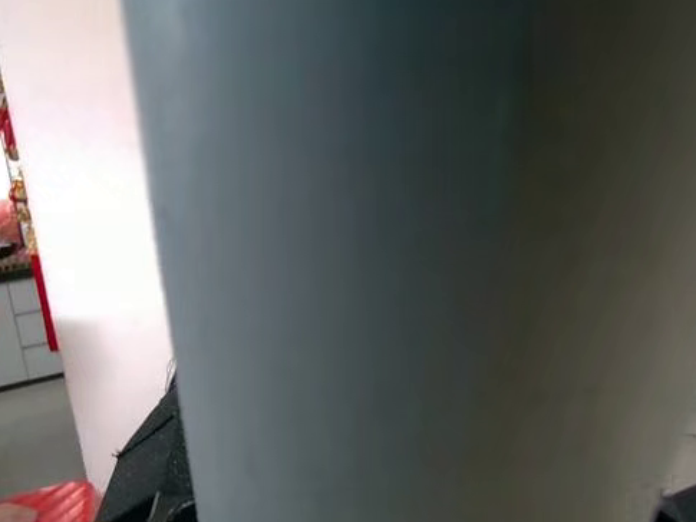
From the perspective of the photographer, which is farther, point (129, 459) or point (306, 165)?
point (129, 459)

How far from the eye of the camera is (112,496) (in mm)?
67

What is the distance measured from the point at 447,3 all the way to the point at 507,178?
0.012 metres

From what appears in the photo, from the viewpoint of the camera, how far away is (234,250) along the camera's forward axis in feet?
0.157

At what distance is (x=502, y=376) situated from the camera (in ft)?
0.157

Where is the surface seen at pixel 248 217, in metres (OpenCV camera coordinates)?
(-0.008, -0.003, 0.046)

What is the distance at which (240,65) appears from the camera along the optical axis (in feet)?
0.136

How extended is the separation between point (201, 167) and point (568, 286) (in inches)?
1.18

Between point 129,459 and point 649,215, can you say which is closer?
point 649,215

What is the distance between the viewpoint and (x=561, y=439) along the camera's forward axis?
51 mm

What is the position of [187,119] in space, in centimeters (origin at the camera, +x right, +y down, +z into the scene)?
(-1.3, -1.1, 4.5)

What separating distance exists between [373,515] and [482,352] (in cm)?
2.0

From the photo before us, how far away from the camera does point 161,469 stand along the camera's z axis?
67mm

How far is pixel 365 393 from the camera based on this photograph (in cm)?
4.9

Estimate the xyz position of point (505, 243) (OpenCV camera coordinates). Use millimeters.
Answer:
(11, -1, 43)

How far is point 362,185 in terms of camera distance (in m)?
0.042

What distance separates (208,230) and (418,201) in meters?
0.018

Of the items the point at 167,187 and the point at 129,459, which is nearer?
the point at 167,187

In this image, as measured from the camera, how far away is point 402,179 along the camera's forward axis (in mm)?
42
